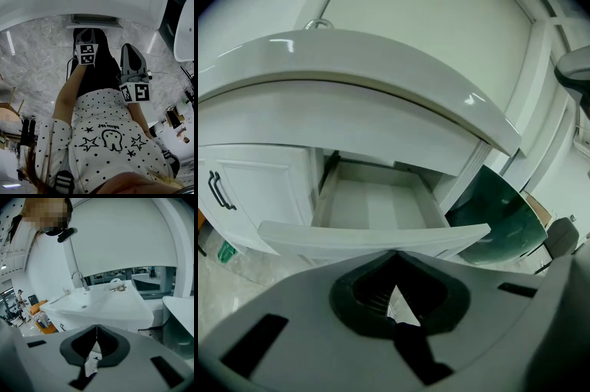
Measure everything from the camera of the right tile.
Find which of the spot at (456,102) and the spot at (435,165) lies farther from the camera. The spot at (435,165)
depth from camera for the spot at (437,186) Roughly 11.4 inches
What is the Euclidean distance between the spot at (435,165) and the spot at (437,186)? Roughly 4.0 inches
how far away is the spot at (371,94) from the camera in this shot Roughly 4.2 inches
